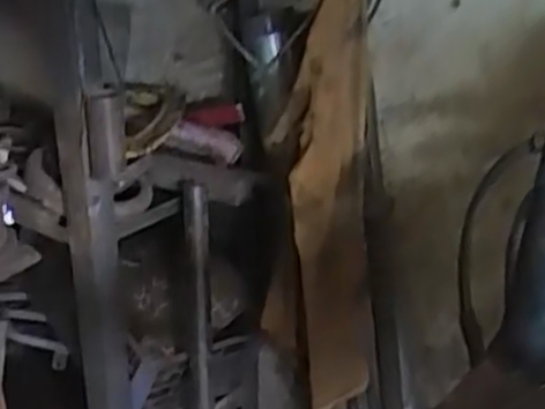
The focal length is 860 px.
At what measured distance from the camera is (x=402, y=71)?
130.5 centimetres

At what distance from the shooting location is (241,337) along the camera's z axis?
1.45 m

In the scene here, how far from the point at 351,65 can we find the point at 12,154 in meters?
0.53

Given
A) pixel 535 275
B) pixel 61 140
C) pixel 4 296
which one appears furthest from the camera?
pixel 4 296

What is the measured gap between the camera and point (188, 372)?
1402mm

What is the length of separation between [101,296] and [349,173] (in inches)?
16.73

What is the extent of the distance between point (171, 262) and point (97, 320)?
0.30 m

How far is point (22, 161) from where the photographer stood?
1306mm

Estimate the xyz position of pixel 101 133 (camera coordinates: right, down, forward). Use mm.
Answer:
(-222, -93, 1102)

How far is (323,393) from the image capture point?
132.7cm

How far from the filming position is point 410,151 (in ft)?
4.38

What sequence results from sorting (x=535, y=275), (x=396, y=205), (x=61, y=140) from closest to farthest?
(x=535, y=275) < (x=61, y=140) < (x=396, y=205)

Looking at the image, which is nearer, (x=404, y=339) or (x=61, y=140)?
(x=61, y=140)

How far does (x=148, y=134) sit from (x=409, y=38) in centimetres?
42.0

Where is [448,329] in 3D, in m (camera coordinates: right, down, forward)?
(0.275, 0.199, 1.389)

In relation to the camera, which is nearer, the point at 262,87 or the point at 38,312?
the point at 262,87

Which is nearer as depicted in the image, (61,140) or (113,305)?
(61,140)

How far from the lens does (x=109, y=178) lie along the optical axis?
113.6 centimetres

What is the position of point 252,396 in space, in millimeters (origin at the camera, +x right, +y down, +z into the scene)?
(-38, 367, 1621)

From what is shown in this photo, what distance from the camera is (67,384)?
154.6 centimetres

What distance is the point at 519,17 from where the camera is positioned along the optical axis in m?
1.21

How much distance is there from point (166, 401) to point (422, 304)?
1.479 ft

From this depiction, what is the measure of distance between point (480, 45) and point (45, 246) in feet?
2.29
